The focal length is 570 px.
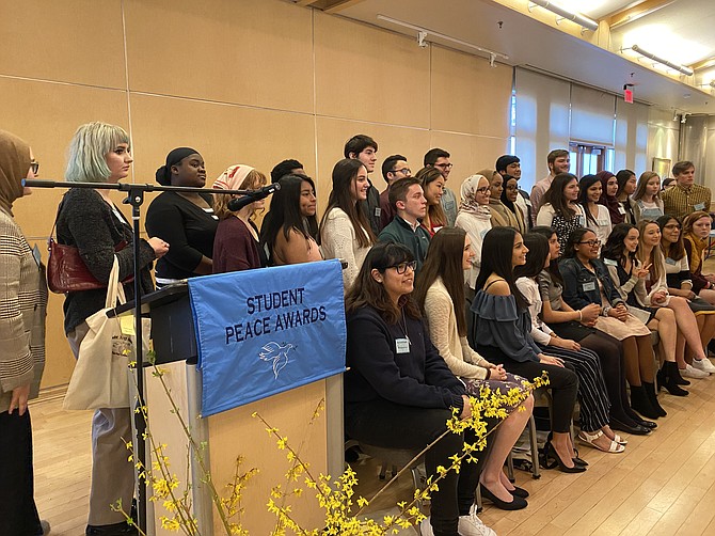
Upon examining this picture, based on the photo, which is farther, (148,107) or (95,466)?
(148,107)

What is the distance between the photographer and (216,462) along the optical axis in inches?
62.0

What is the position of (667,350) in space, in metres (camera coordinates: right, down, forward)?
(2.15, 0.57, 3.94)

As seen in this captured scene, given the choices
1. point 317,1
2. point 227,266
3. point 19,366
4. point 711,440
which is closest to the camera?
point 19,366

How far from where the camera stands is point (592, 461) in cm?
293

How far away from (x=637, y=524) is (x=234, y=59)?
4057mm

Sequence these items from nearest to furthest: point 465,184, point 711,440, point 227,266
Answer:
point 227,266, point 711,440, point 465,184

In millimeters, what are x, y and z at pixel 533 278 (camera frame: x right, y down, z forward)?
(1005, 58, 3254)

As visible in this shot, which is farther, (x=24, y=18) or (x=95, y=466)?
(x=24, y=18)

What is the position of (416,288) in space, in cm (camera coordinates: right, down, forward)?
(27, 9, 259)

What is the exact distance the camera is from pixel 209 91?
4355 mm

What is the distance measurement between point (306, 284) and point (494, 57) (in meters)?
5.99

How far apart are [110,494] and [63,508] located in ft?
1.74

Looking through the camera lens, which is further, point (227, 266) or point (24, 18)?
point (24, 18)

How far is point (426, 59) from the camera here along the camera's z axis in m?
6.20

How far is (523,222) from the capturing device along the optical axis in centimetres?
458

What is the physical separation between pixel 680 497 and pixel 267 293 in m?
2.19

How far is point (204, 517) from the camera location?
1537 millimetres

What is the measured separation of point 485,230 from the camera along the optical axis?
3.81 m

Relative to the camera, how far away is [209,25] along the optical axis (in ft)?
14.1

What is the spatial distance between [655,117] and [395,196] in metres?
10.4

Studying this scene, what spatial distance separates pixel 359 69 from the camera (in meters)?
5.50

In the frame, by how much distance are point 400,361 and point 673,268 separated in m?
3.36
